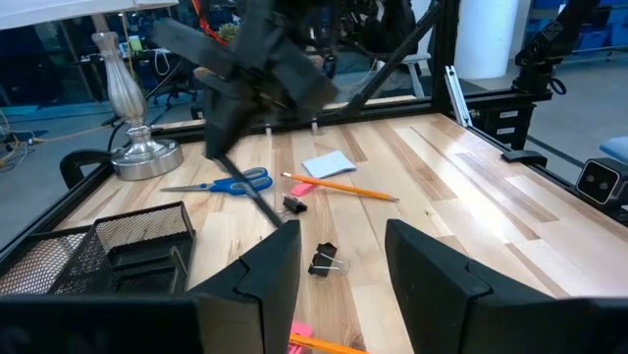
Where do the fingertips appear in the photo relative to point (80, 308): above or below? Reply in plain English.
In the photo, the fingertips are above point (80, 308).

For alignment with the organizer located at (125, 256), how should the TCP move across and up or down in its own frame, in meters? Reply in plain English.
To center the organizer located at (125, 256) on the tool axis, the gripper moves 0.243 m to the left and 0.161 m down.

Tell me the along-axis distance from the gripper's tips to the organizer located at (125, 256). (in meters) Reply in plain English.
The forward distance from the fingertips along the gripper's axis to the organizer located at (125, 256) is 0.231 m.

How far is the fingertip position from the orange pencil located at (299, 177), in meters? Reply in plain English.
The orange pencil located at (299, 177) sits 0.406 m from the gripper's fingertips.

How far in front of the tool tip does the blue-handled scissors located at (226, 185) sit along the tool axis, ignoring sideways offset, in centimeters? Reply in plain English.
Measured along the approach axis, the fingertips are short of the blue-handled scissors located at (226, 185) by 37.9 cm.

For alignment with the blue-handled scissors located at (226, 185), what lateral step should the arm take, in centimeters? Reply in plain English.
Centering the tool tip on the blue-handled scissors located at (226, 185) calls for a sideways translation of 15.5 cm to the left.

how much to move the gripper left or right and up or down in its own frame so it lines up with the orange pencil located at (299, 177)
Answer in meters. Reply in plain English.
In the gripper's own frame, pointing the fingers straight at the orange pencil located at (299, 177) calls for a shift of 0.038 m to the left and 0.115 m down.

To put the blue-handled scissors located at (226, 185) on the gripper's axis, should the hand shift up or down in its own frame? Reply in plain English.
For pointing at the blue-handled scissors located at (226, 185), the required vertical shift in the end effector's frame is down.

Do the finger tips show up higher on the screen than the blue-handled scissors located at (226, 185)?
No.

